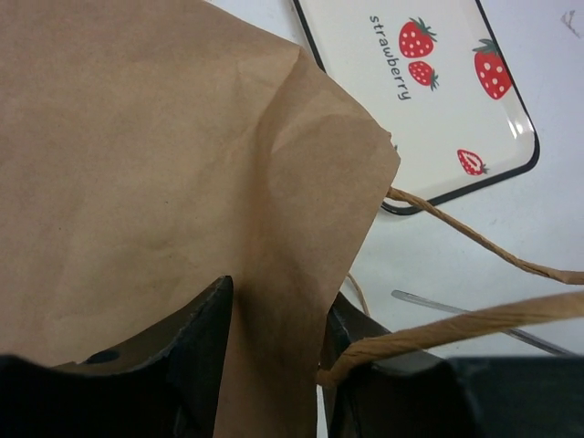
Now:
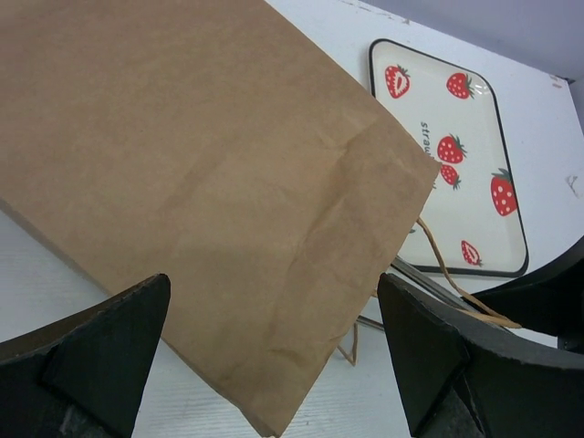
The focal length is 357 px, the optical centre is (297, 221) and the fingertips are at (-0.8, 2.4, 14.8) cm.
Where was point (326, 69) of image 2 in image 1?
[193, 15]
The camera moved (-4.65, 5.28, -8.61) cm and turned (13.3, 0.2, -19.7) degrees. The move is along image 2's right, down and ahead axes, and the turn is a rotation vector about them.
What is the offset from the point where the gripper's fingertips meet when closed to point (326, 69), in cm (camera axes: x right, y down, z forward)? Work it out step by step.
Match in image 1: (193, 15)
Lens distortion: small
Without the rotation = (193, 15) rotated by (-13.3, -0.2, 19.7) degrees = (257, 93)
Shift in x = 257 − 326 = -69 px
Pixels from centre = 257 − 297 = -40 px
Depth = (focal length × move right − pixels from centre × move ahead) ÷ shift = (357 × (-4.65) − (-40) × (-8.61)) ÷ (-69) = (-1660.05 − 344.4) ÷ (-69) = -2004.45 ÷ (-69) = 29.1 cm
Right of the camera = (x − centre x) × depth ÷ focal length = (326 − 297) × 29.1 ÷ 357 = 2.4 cm
Down from the camera = (y − centre y) × depth ÷ focal length = (69 − 221) × 29.1 ÷ 357 = -12.4 cm
From the fingertips = (right, down, depth) − fingertips = (2.4, -12.4, 29.1) − (-0.8, 2.4, 14.8) = (3.2, -14.8, 14.3) cm
Would closing now pinch that exact spot? no
